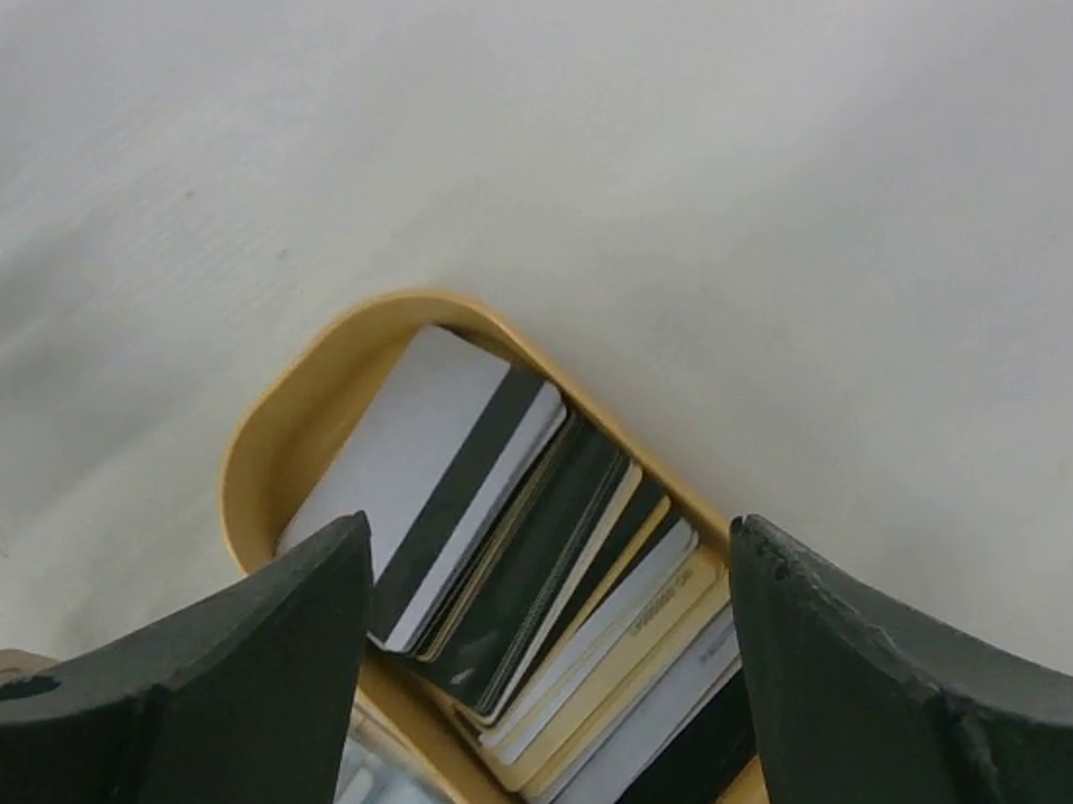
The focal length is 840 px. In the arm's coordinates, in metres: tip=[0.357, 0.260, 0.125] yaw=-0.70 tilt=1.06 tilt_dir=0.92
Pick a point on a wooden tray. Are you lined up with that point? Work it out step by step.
Wooden tray: at (302, 418)
Where the gripper would land if it went straight down: (578, 548)
Gap right in the image ~ -0.084 m
Gap up in the image ~ 0.039 m
Image right, in the arm's axes = (cos(yaw), sin(yaw)) = (cos(-0.70), sin(-0.70)) = (0.765, -0.644)
Image up, in the arm's axes = (-sin(yaw), cos(yaw)) = (0.644, 0.765)
Move = gap right * image right + gap up * image up = -0.084 * (0.765, -0.644) + 0.039 * (0.644, 0.765) = (-0.039, 0.084) m
New position = tip + move = (0.357, 0.260) + (-0.039, 0.084) = (0.318, 0.344) m
Distance to move = sqrt((-0.039)**2 + 0.084**2) = 0.093 m
Lined up (within 0.02 m)? 0.093 >= 0.02, so no
